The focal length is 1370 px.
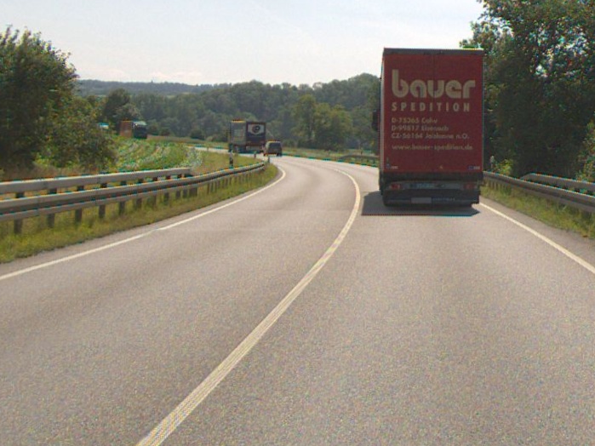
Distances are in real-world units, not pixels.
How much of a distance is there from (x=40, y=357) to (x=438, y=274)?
6833mm

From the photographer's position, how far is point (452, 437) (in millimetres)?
7119

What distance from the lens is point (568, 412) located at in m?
7.84

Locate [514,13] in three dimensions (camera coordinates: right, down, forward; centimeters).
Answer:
(961, -889, 6035)

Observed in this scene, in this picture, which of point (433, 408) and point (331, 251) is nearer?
point (433, 408)

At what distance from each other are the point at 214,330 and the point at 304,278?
443 centimetres

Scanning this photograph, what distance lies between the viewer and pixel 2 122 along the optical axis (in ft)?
223

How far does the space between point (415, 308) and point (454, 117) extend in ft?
69.7

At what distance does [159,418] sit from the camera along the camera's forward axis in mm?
7737

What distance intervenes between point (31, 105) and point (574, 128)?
29.1 metres

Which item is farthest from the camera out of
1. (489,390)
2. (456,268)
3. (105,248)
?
(105,248)

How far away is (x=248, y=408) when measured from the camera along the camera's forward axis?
8.13 metres

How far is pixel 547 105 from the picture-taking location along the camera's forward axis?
61.2 metres

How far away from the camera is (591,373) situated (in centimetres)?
923

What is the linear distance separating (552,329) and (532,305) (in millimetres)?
1835

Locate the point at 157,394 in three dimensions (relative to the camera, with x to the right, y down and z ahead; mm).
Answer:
(-832, 988, 8596)

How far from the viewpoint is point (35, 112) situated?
2824 inches

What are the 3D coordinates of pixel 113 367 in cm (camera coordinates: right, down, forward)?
(-124, 93, 972)

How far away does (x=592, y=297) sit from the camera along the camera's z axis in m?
13.7

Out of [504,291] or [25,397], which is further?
[504,291]

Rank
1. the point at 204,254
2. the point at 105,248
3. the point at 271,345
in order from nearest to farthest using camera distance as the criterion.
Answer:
the point at 271,345
the point at 204,254
the point at 105,248

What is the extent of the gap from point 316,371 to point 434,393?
1.21 meters
